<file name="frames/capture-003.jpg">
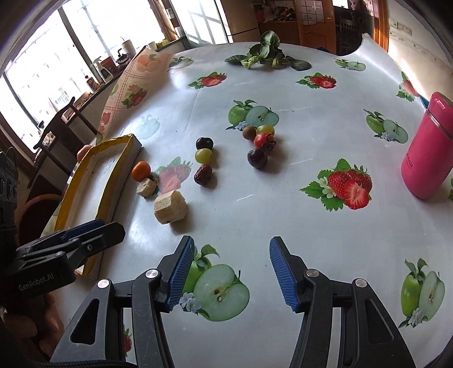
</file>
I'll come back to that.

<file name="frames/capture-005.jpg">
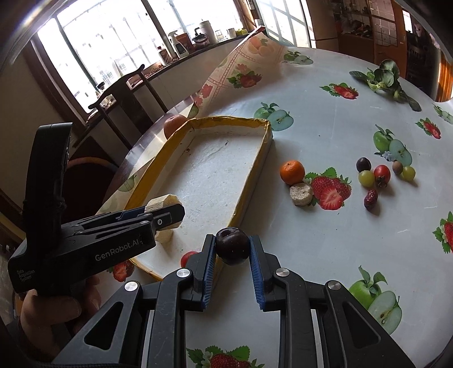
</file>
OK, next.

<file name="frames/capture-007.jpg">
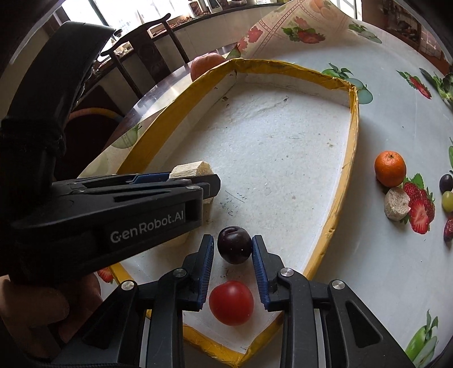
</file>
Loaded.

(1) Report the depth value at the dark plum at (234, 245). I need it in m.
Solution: 0.109m.
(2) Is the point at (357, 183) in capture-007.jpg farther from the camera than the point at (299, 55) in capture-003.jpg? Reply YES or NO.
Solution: NO.
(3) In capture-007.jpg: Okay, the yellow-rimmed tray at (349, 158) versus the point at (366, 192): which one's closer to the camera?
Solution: The yellow-rimmed tray at (349, 158).
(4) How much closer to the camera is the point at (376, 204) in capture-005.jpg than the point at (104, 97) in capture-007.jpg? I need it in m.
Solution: 0.550m.
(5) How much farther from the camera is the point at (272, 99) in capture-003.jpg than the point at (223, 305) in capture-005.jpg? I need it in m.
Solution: 0.113m.
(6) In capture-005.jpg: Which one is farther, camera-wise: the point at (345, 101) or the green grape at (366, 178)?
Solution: The point at (345, 101).
